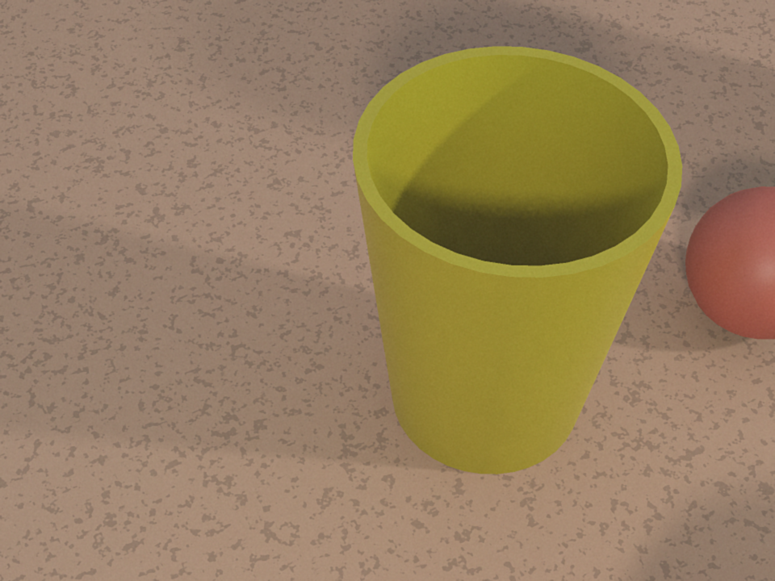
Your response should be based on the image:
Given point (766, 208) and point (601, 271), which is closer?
point (601, 271)

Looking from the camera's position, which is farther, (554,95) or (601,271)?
(554,95)

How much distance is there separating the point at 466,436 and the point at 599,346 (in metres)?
0.042

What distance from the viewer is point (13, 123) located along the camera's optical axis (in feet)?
1.352

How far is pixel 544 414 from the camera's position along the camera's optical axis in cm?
31.2

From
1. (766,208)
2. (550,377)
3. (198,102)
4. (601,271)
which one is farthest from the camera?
(198,102)

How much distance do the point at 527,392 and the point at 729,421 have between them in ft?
0.243

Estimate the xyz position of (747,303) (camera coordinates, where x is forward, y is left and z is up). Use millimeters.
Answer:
(340, -91, -3)

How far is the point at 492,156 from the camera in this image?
1.059 ft

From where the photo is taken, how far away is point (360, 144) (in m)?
0.284

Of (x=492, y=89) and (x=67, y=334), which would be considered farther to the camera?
(x=67, y=334)

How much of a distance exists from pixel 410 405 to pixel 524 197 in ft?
0.191

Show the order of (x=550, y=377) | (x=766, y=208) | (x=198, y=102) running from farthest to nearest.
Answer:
(x=198, y=102) → (x=766, y=208) → (x=550, y=377)

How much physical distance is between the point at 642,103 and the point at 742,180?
121 millimetres

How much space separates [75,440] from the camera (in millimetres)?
338

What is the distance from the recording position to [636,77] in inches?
17.02

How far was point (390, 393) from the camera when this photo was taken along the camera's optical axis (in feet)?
1.147

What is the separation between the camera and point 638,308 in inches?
14.56

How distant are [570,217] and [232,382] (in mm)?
98

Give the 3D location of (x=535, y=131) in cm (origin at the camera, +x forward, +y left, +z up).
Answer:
(31.6, -3.5, 3.8)

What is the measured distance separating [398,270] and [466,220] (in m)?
0.061

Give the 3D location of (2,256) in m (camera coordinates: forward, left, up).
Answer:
(0.377, 0.108, 0.010)

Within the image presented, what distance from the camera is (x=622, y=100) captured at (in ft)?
0.976
